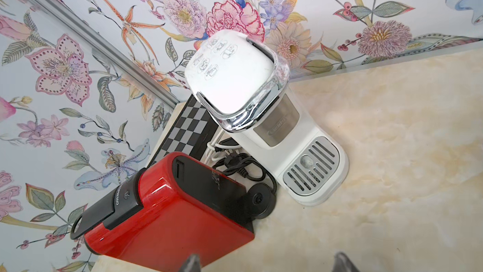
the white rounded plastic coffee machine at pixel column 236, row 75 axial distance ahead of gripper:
184 millimeters
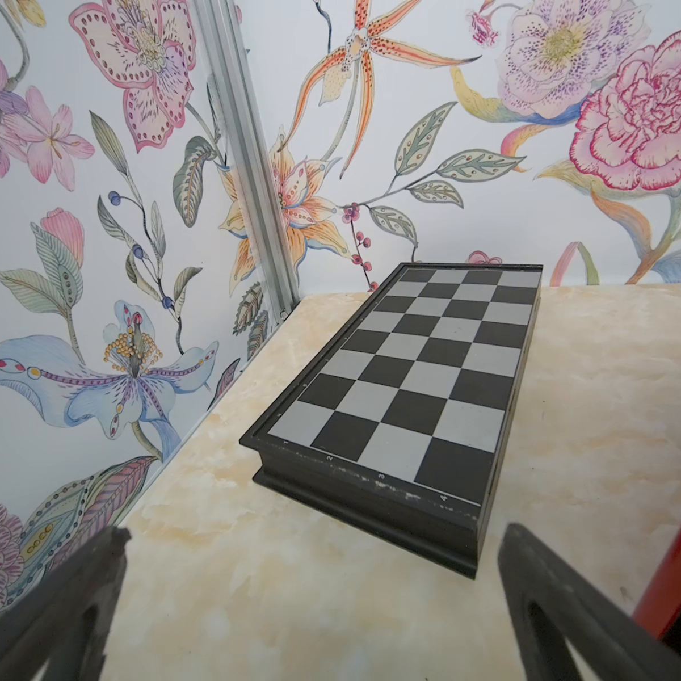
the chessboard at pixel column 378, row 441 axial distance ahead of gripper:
126 millimeters
